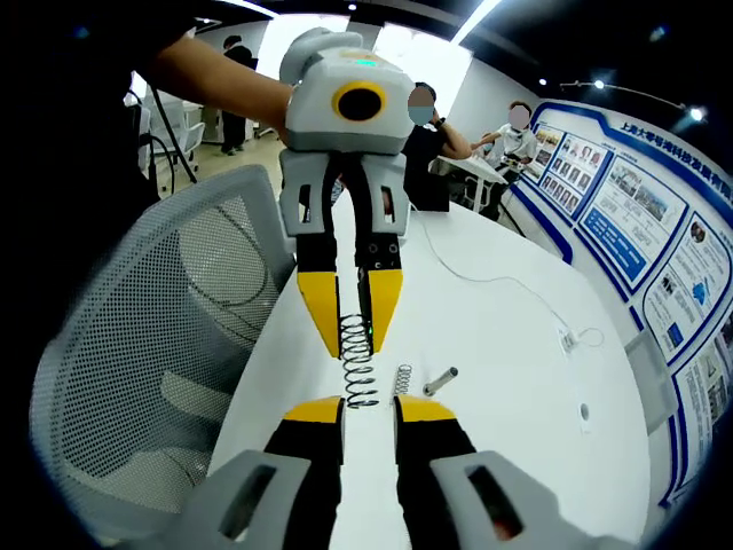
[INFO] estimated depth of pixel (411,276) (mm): 416
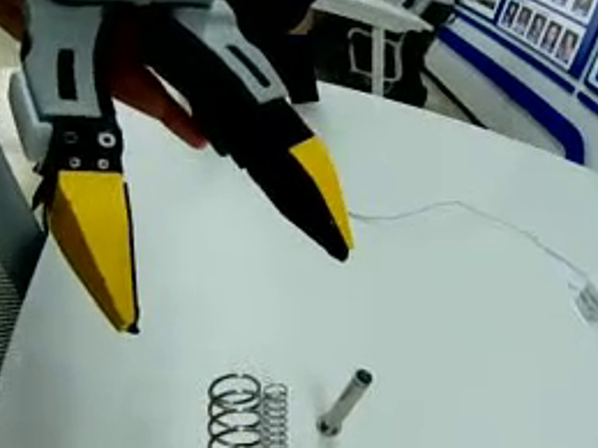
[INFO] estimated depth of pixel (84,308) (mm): 315
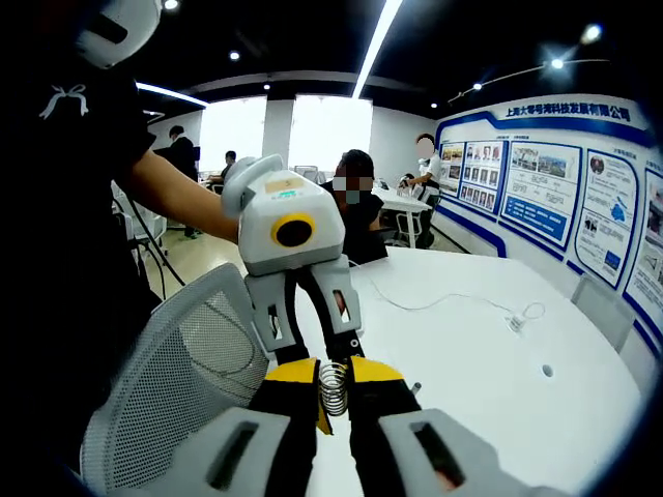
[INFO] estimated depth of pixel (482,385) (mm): 277
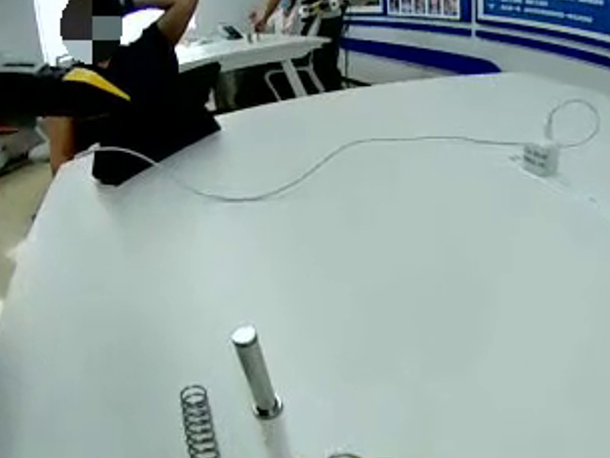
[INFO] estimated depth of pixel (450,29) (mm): 2764
